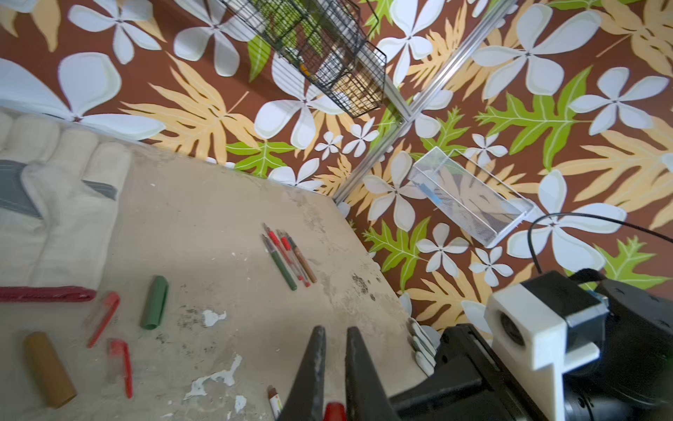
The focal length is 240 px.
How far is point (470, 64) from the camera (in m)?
0.74
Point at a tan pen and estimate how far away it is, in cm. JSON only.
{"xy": [295, 249], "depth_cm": 51.0}
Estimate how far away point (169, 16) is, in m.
0.36
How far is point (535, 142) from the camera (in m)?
0.61
